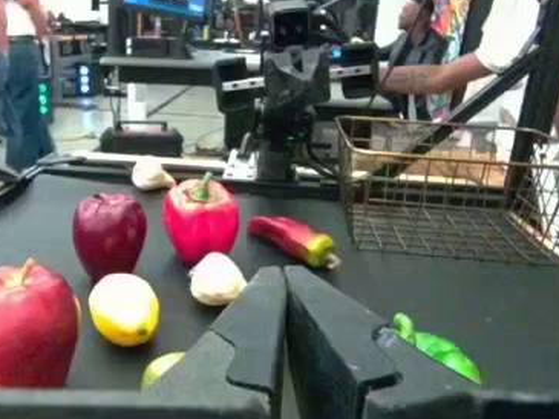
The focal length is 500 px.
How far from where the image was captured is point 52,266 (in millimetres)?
445

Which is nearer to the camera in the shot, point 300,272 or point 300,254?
point 300,272

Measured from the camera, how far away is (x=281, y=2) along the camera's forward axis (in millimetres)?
558

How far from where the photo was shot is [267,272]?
102 mm

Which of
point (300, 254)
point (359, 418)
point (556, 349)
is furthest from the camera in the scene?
point (300, 254)

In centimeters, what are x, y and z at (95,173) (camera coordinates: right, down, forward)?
(-25.9, -5.1, 68.0)

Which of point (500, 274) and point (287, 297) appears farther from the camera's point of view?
point (500, 274)

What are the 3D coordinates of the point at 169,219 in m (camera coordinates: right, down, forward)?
(-0.108, 0.010, 0.479)

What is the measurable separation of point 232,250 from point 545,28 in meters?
0.522

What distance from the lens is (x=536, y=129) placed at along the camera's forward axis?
73.1cm

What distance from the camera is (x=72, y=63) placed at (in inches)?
173.33

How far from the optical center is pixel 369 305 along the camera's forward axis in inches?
17.44

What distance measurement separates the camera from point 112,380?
32.4 centimetres

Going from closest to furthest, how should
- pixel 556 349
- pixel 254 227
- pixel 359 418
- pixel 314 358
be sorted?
1. pixel 359 418
2. pixel 314 358
3. pixel 556 349
4. pixel 254 227

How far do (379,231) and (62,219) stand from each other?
362mm

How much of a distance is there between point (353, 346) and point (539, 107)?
0.757 metres

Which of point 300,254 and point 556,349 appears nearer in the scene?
point 556,349

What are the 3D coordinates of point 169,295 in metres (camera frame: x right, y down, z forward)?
(-0.096, 0.075, 0.423)

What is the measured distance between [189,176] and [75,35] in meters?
4.259

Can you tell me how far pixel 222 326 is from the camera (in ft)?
0.248

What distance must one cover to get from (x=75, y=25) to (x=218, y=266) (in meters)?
4.549

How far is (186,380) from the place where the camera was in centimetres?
6.0

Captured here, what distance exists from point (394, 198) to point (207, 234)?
1.014ft
